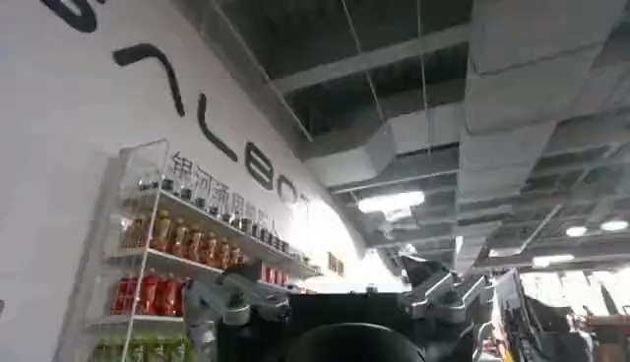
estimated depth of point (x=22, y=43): 26.9 inches
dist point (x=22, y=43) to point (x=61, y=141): 8.6 inches
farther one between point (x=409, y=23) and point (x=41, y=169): point (x=409, y=23)
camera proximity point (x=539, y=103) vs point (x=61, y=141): point (x=61, y=141)
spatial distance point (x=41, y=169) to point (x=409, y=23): 57.7 inches
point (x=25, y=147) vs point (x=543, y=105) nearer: point (x=25, y=147)
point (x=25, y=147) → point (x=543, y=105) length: 80.0 inches
